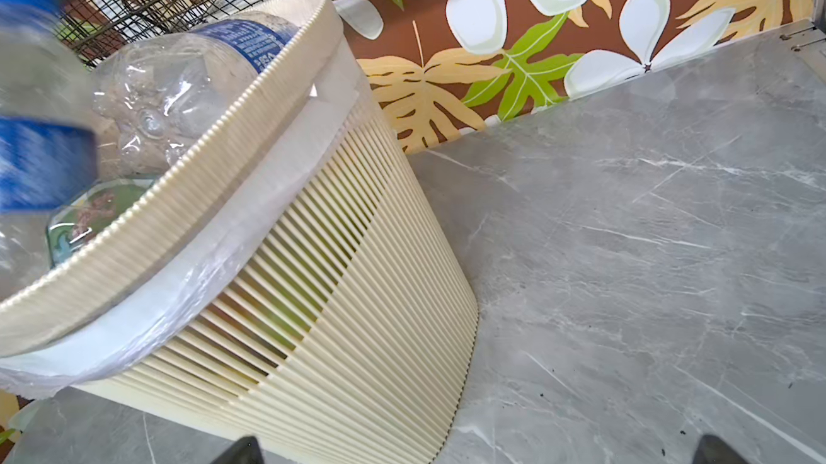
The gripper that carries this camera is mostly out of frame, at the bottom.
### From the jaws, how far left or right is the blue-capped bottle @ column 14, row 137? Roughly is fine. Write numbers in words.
seventeen centimetres to the left

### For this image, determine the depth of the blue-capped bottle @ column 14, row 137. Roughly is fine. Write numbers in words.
sixteen centimetres

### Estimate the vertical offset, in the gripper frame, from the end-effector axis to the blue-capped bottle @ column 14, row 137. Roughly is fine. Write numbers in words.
four centimetres up

